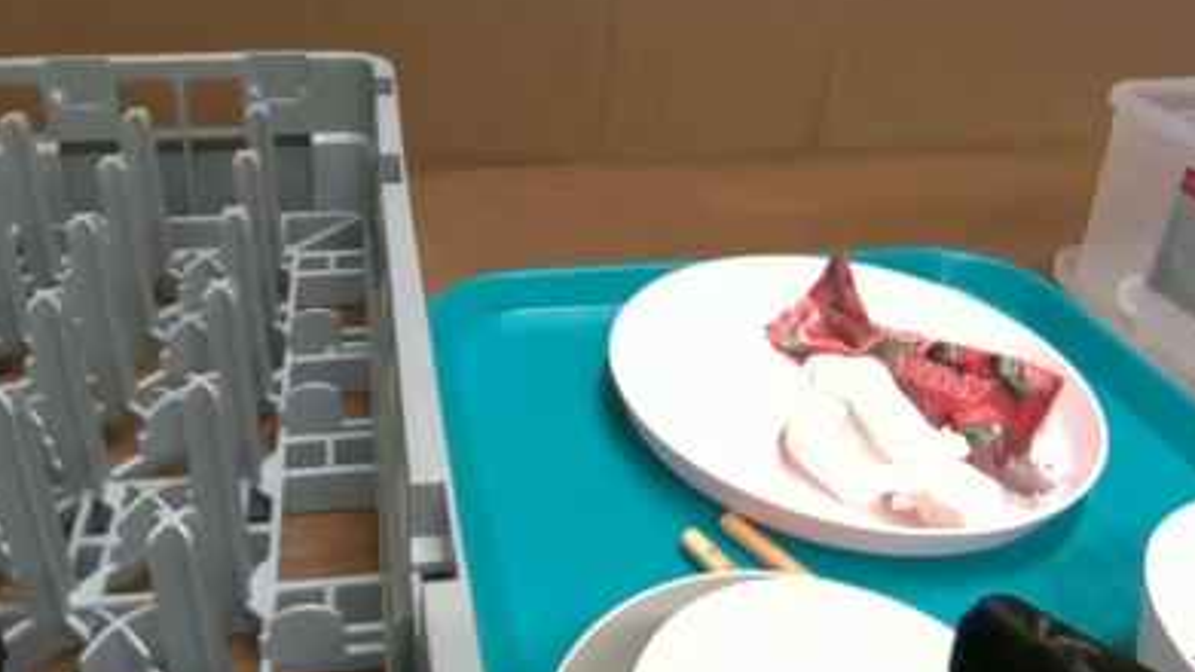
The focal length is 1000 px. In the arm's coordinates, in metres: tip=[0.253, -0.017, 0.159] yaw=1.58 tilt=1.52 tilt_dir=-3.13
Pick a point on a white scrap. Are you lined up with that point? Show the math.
White scrap: pixel (863, 432)
Spot straight below the gripper: below the picture
Error right in the picture: about 0.143 m
Error up in the picture: about 0.223 m
Picture right, in the arm's axes = (cos(yaw), sin(yaw)) = (cos(1.58), sin(1.58)) = (-0.009, 1.000)
Picture up, in the arm's axes = (-sin(yaw), cos(yaw)) = (-1.000, -0.009)
Move = error right * picture right + error up * picture up = 0.143 * (-0.009, 1.000) + 0.223 * (-1.000, -0.009) = (-0.224, 0.141) m
Goal = tip + move = (0.253, -0.017) + (-0.224, 0.141) = (0.029, 0.124) m
Distance to move = sqrt((-0.224)^2 + 0.141^2) = 0.265 m
Lined up (within 0.02 m)? 0.265 >= 0.02, so no
